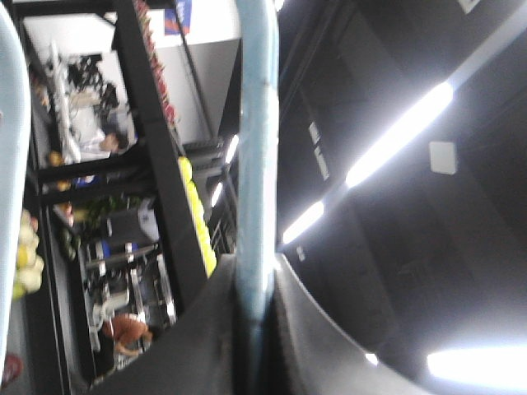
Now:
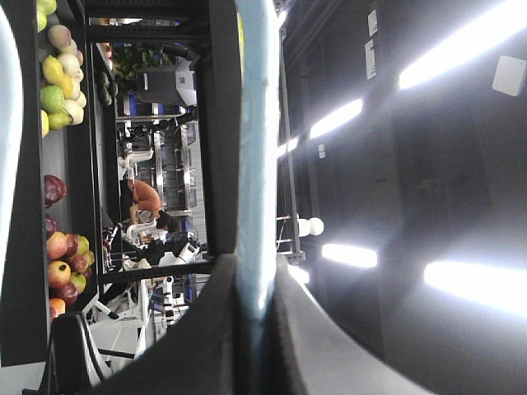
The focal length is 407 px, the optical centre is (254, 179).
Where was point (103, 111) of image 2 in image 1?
[67, 265]
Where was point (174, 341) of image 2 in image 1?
on the gripper
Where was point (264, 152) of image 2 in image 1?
moved
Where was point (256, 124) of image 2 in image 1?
moved
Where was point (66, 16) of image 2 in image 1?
hidden
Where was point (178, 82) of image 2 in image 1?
[141, 221]
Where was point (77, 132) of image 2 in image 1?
[37, 298]
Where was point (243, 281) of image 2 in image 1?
moved
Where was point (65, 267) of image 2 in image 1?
out of view
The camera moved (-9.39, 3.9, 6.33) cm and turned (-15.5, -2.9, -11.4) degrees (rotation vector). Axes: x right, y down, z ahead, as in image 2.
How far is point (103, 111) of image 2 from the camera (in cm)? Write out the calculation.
Match in image 1: (67, 265)
Lens distortion: small
Without the rotation = (67, 265) rotated by (15.5, 2.9, 11.4) degrees = (91, 118)
Disparity in x = 91 − 103 = -12 px
Pixels from centre = 91 − 254 = -163 px
Depth = (focal length × move right − pixels from centre × move ahead) ÷ disparity = (407 × (-9.39) − (-163) × 6.33) ÷ (-12) = (-3821.73 − (-1031.79)) ÷ (-12) = -2789.94 ÷ (-12) = 232.5 cm
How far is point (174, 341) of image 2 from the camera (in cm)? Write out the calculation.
Match in image 1: it moves with the camera, so can't triangulate
Estimated depth ≈ 7.4 cm
